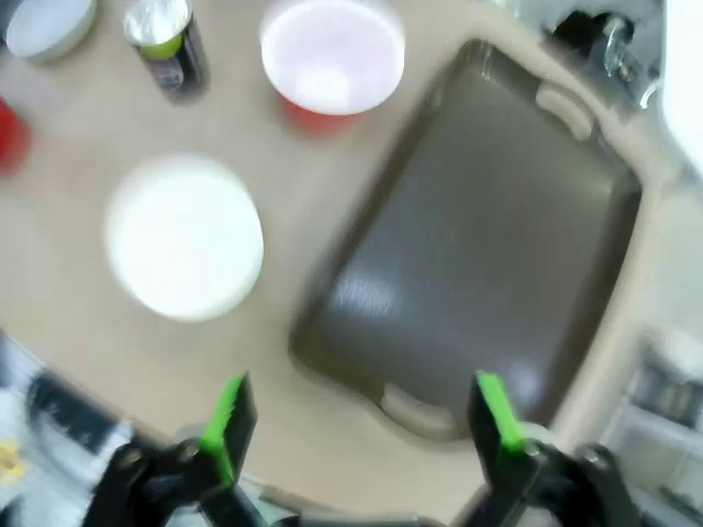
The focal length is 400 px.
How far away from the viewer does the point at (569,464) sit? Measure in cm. 8.7
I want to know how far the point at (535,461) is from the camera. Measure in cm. 8.7
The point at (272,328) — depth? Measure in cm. 33.0
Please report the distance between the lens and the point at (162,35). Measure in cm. 20.8
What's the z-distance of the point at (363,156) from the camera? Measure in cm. 33.9
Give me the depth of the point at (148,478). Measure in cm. 7.9
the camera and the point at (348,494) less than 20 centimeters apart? no
